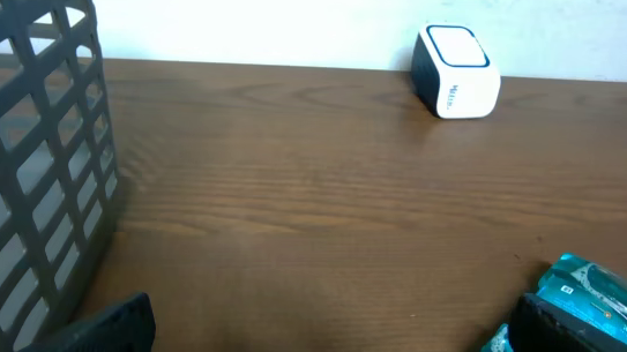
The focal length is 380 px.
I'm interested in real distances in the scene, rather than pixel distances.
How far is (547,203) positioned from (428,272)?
0.562ft

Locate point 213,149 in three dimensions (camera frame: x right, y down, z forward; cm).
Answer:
(-10.4, -2.7, 39.4)

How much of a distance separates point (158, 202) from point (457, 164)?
0.999 ft

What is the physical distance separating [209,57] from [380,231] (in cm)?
39.3

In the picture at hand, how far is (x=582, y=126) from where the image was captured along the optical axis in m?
0.500

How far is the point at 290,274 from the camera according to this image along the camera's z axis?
0.278 meters

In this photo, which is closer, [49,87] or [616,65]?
[49,87]

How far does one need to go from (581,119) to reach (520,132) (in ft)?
0.416

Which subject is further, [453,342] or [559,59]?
[559,59]

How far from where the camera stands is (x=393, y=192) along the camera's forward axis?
0.361 meters

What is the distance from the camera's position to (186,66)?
1.802ft

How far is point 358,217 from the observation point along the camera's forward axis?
330 millimetres

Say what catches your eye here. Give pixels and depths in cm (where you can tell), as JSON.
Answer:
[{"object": "scanner", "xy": [456, 70], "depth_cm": 45.0}, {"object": "basket wall", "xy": [27, 170]}, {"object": "teal packet", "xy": [604, 302], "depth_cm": 19.1}]

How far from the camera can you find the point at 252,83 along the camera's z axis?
52.2 cm

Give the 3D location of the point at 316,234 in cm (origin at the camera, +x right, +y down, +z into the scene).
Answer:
(0.3, 4.9, 31.0)

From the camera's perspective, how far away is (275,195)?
0.344m

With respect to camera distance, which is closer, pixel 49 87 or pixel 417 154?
pixel 49 87

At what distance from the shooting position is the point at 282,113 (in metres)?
0.462
